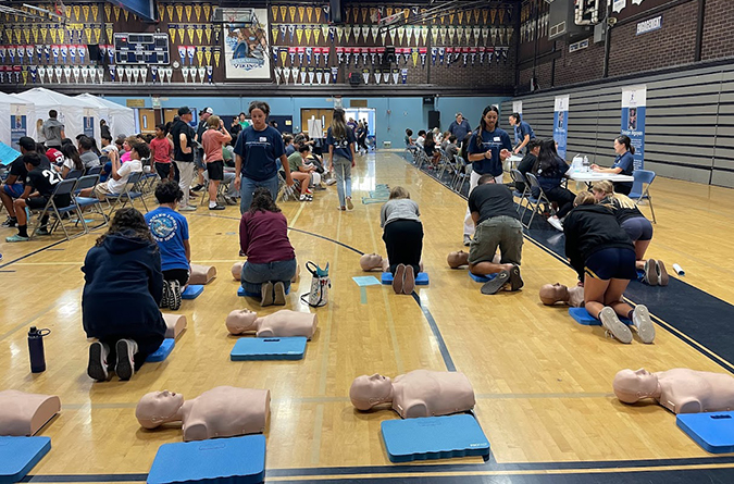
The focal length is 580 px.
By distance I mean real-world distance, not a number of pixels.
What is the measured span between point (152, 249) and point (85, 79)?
24.3 metres

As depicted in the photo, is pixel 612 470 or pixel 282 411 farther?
pixel 282 411

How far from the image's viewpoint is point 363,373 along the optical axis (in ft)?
12.4

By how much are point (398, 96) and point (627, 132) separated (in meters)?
15.2

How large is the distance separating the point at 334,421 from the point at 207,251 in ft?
15.2

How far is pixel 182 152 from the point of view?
33.0ft

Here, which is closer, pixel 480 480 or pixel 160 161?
pixel 480 480

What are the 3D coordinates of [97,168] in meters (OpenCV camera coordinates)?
(-4.59, -1.26, 9.91)

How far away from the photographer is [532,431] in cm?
305

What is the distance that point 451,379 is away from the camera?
10.8 feet

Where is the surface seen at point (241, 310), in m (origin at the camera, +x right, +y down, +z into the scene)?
(-0.97, 0.53, 4.52)

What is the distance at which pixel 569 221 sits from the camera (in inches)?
183

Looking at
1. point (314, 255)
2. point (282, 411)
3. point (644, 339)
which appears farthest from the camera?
point (314, 255)

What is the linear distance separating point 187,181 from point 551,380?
829cm

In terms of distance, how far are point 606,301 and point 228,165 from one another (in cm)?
857

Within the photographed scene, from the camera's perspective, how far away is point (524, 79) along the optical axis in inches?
969

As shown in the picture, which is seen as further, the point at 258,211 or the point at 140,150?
the point at 140,150

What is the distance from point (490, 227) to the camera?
566 centimetres

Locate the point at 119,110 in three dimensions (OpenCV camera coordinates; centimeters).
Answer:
(-870, -462, 2041)

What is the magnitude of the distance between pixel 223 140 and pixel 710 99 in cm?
1024

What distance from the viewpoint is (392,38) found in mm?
25359

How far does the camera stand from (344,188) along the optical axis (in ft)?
33.2

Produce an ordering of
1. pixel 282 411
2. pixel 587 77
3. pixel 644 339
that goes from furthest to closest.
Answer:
pixel 587 77, pixel 644 339, pixel 282 411
